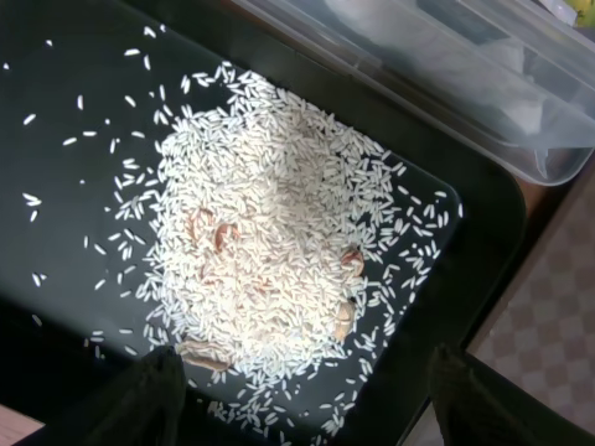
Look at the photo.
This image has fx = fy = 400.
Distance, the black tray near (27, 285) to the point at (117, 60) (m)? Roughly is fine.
0.12 m.
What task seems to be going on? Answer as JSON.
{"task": "possibly picking brownish objects out of a pile of rice-like grains"}
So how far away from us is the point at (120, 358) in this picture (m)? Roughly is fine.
0.21 m.
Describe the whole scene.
A black tray holds a heap of white, rice-like grains, with some scattered around it and several brownish objects partly buried in the pile. A clear plastic container sits at the upper right, and a checkered surface is visible at the right edge. Two dark, blurry gripper fingers show at the bottom.
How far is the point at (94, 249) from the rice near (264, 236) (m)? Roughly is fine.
0.08 m.
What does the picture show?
A pile of white, rice-like grains with a few brownish objects partly buried in it, on a black tray beside a clear plastic container.
